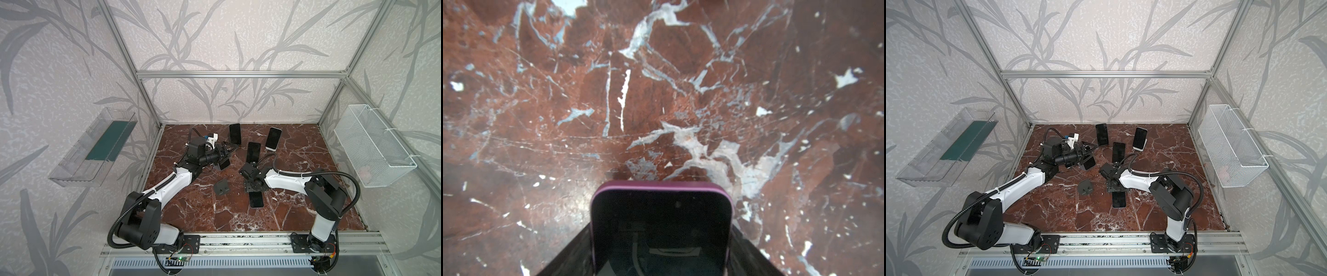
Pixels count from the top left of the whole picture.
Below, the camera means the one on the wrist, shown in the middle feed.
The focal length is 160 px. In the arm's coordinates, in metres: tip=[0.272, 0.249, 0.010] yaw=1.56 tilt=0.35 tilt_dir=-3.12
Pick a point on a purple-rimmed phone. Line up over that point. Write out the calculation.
Purple-rimmed phone: pixel (661, 229)
Where the gripper would land: (656, 227)
Offset right in the image ≈ 0.003 m
Offset up in the image ≈ 0.009 m
Image right, in the arm's axes = (cos(yaw), sin(yaw)) = (cos(1.56), sin(1.56)) = (0.011, 1.000)
Image up, in the arm's axes = (-sin(yaw), cos(yaw)) = (-1.000, 0.011)
Move = offset right * image right + offset up * image up = 0.003 * (0.011, 1.000) + 0.009 * (-1.000, 0.011) = (-0.009, 0.003) m
Target = tip + move = (0.272, 0.249) + (-0.009, 0.003) = (0.263, 0.252) m
Distance to move = sqrt((-0.009)^2 + 0.003^2) = 0.009 m
Lined up already (within 0.02 m)? 0.009 < 0.02, so yes
